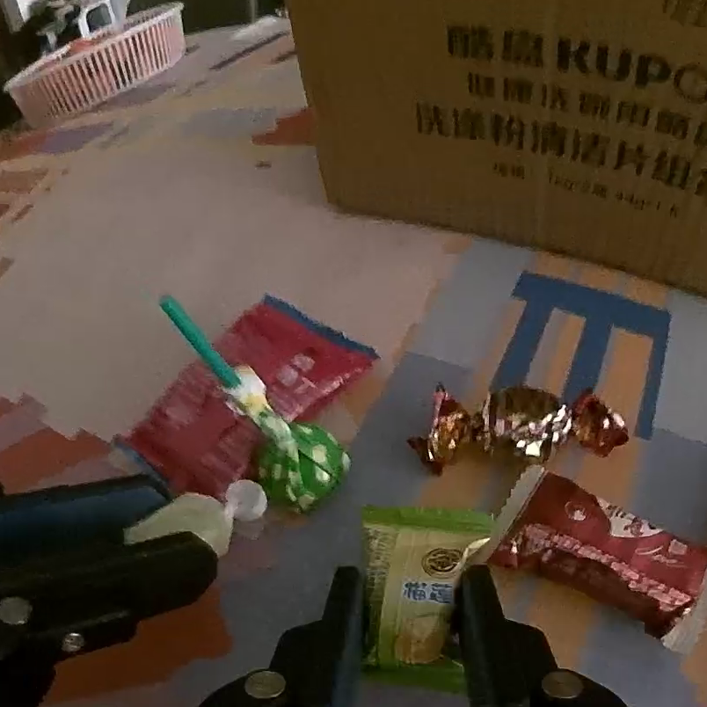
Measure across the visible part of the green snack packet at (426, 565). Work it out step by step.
Physical size ~ 3.5 cm
Edges: (426, 509), (426, 665)
Size in pixels = 665 - 509 = 156 px
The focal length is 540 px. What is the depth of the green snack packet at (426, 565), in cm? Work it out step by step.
Distance = focal length * physical size / size in pixels = 540 * 3.5 / 156 = 12.1 cm
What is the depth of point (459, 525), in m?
0.12
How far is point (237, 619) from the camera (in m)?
0.14
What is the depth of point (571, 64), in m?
0.14
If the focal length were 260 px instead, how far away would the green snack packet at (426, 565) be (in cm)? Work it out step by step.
Distance = focal length * physical size / size in pixels = 260 * 3.5 / 156 = 5.8 cm
